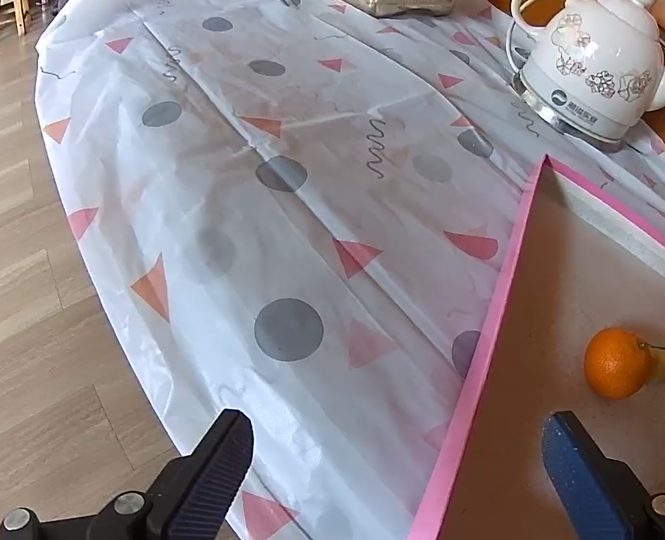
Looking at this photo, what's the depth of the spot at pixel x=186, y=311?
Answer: 19.1 cm.
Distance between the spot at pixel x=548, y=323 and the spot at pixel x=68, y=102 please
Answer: 35.2 cm.
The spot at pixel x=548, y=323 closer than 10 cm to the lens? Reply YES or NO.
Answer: NO.
